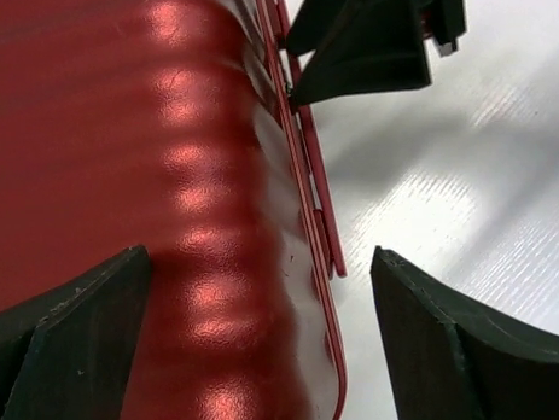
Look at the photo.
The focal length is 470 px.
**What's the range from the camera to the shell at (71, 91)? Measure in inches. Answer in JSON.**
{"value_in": 7.0}

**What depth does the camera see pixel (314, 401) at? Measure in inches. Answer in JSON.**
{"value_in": 6.9}

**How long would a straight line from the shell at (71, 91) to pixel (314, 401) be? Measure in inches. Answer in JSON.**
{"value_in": 5.8}

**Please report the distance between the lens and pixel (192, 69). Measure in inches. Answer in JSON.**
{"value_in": 6.8}

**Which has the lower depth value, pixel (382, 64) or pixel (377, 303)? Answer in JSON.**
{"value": "pixel (377, 303)"}

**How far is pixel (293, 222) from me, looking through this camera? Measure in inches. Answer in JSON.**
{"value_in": 8.4}

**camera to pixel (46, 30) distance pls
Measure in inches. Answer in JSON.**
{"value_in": 7.3}

